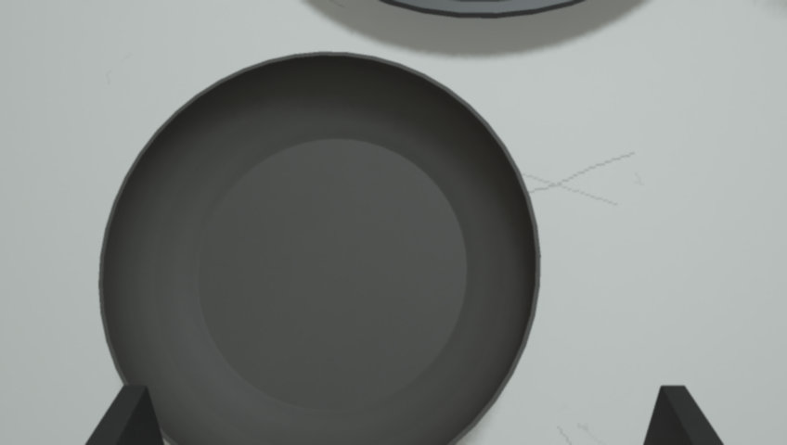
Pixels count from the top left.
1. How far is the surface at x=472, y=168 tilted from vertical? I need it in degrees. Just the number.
44
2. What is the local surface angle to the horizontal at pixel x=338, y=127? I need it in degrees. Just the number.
31
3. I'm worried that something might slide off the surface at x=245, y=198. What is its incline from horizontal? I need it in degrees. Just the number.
0
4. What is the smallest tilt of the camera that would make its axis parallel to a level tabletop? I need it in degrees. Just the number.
77
